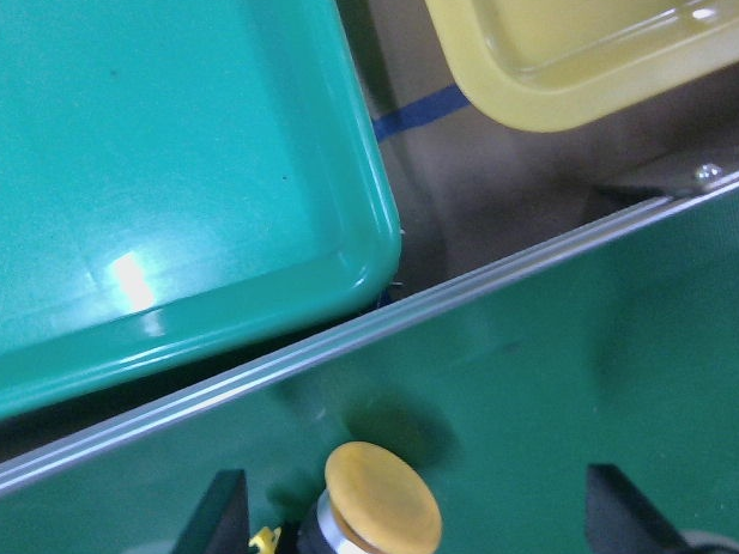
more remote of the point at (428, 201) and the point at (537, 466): the point at (428, 201)
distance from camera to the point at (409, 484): 17 centimetres
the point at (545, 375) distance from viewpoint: 17 centimetres
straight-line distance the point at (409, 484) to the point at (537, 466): 4 centimetres
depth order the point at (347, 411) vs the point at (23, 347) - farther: the point at (23, 347)
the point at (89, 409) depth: 24 centimetres
